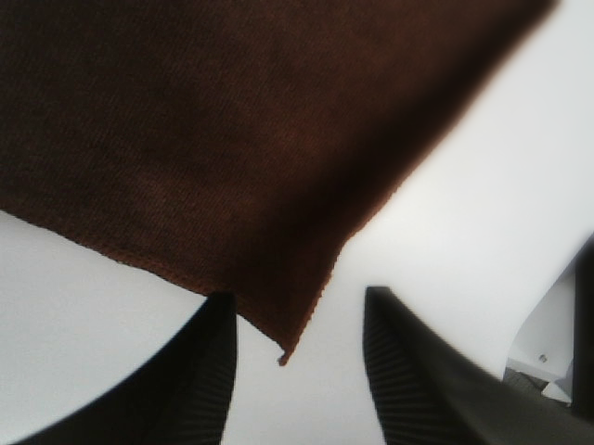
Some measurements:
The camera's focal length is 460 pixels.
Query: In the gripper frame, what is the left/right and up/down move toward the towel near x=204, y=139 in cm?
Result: 2.8 centimeters left / 3.9 centimeters up.
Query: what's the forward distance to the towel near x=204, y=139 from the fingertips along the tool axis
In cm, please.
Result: 4.3 centimeters.
